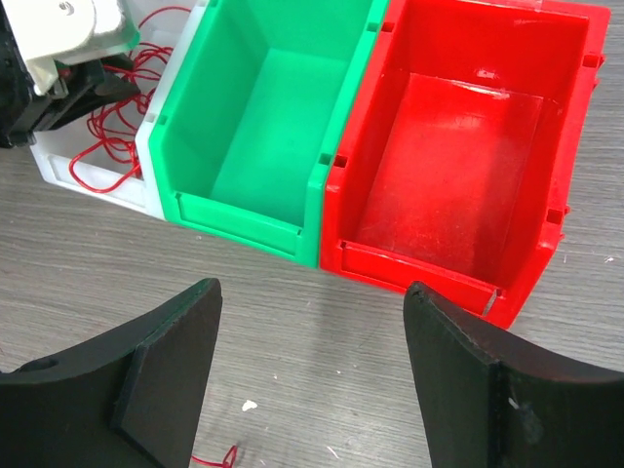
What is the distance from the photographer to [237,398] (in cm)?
29.7

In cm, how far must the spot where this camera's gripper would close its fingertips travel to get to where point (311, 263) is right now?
12.5

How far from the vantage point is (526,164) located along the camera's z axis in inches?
11.36

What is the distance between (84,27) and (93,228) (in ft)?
0.68

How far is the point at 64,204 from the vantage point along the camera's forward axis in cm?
37.2

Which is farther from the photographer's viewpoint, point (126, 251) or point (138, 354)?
point (126, 251)

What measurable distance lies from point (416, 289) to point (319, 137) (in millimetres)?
217

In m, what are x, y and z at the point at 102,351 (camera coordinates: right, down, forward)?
(-0.042, 0.024, 0.084)

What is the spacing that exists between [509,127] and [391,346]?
0.18m

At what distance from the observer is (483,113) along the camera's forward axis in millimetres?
304

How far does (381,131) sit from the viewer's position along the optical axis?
287mm

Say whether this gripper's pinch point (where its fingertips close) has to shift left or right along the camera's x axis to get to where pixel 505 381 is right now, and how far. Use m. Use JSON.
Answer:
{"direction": "right", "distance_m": 0.034}

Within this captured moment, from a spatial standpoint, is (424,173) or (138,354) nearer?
(138,354)

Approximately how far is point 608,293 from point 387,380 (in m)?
0.15

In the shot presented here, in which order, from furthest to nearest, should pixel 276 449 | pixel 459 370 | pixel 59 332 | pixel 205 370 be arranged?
1. pixel 59 332
2. pixel 276 449
3. pixel 205 370
4. pixel 459 370

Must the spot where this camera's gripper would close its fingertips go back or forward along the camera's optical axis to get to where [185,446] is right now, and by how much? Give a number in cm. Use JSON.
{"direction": "back", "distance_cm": 3.6}

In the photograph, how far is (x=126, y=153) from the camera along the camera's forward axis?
1.199 ft

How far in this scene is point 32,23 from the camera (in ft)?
0.63

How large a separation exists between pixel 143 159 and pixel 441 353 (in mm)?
239

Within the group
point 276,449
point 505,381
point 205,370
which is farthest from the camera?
point 276,449

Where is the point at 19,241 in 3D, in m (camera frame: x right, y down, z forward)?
(-0.260, 0.007, 0.374)

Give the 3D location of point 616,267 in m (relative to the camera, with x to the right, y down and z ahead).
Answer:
(0.193, 0.021, 0.262)

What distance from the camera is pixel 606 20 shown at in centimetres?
22.3

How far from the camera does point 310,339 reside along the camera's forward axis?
0.29 meters

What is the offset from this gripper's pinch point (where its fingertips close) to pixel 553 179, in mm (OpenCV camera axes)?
(122, -47, 59)

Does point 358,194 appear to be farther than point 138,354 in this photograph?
Yes

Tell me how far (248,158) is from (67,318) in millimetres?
197
